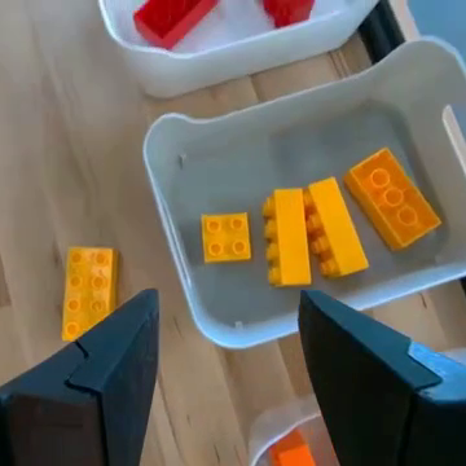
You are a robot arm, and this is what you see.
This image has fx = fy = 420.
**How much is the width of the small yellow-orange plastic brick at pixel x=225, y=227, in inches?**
About 1.3 in.

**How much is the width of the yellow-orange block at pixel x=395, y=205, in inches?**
About 1.4 in.

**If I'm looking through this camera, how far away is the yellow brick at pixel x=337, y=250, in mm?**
About 273 mm.

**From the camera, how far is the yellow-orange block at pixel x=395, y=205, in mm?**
About 287 mm.

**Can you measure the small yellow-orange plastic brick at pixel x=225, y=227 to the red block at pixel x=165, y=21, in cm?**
About 16.8 cm.

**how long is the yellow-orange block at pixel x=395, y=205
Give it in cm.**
About 6.5 cm.

